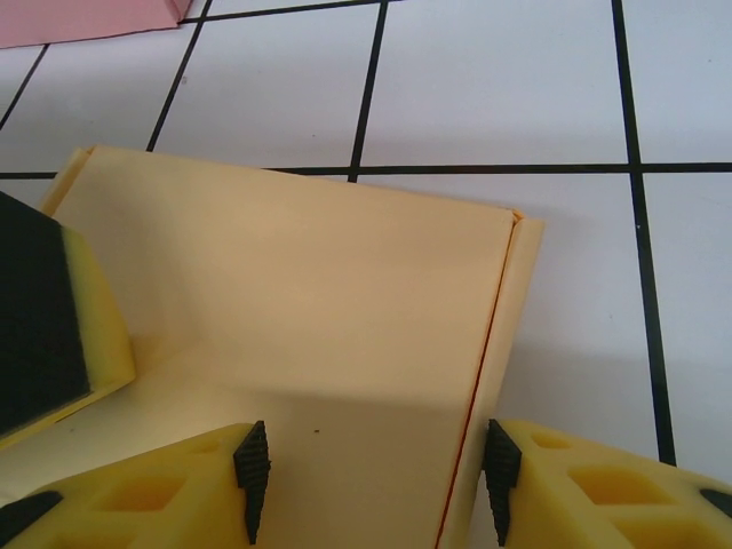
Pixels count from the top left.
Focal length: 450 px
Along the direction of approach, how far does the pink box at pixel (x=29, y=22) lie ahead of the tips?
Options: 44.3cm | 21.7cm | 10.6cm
21.7cm
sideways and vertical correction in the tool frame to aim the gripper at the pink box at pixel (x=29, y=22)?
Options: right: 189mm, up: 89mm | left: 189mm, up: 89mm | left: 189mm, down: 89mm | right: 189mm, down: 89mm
left: 189mm, up: 89mm
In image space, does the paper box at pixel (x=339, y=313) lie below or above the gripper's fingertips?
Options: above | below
above
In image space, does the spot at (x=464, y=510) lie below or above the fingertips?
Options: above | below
below
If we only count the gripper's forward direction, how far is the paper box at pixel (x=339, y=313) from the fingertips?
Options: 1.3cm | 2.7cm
2.7cm
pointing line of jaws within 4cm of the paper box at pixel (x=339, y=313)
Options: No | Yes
Yes
